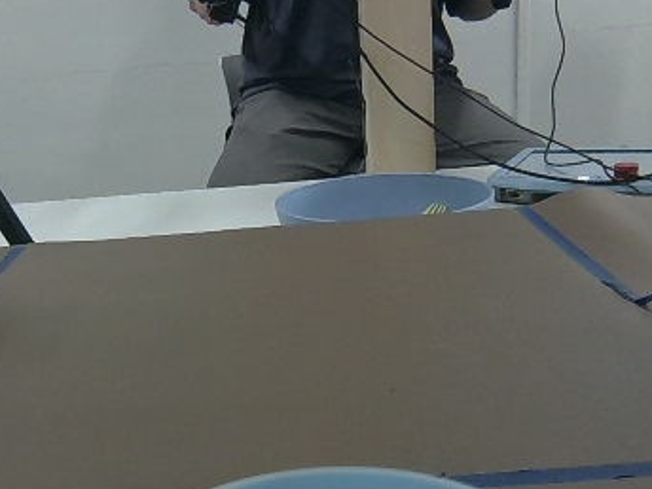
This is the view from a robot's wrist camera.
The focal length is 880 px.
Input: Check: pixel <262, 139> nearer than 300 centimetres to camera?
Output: yep
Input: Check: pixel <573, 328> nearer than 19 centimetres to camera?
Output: nope
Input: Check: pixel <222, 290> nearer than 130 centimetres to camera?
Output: yep
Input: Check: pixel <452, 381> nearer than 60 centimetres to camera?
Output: yep
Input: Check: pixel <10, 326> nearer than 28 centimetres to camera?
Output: nope
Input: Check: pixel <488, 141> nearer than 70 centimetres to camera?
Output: nope
